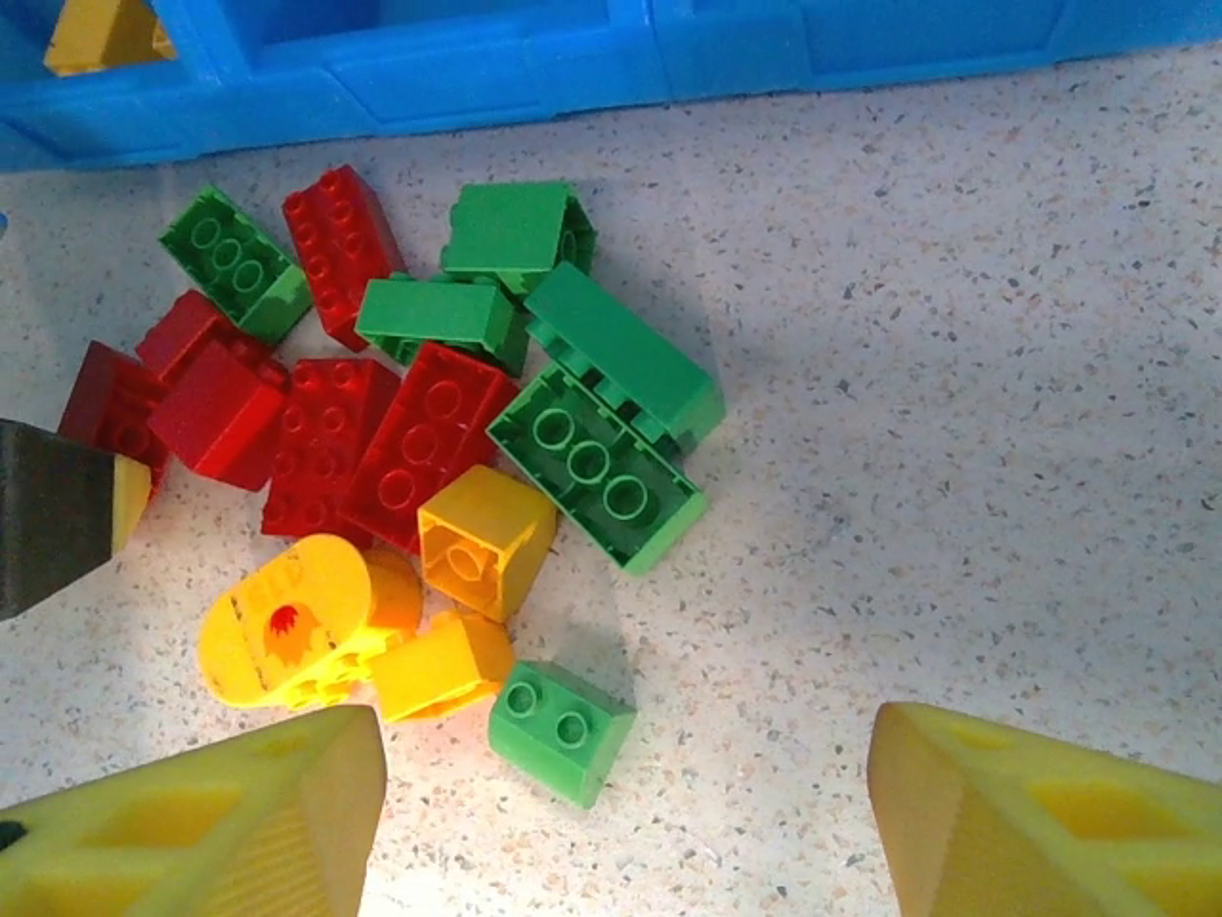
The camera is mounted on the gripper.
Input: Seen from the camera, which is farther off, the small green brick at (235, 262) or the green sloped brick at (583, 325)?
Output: The small green brick
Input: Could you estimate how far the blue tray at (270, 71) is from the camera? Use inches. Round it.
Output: 10 inches
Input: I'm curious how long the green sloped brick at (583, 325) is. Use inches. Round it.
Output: 3 inches
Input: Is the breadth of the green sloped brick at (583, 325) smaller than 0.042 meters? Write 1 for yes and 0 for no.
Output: 1
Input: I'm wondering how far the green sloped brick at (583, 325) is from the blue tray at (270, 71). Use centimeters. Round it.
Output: 14 centimeters
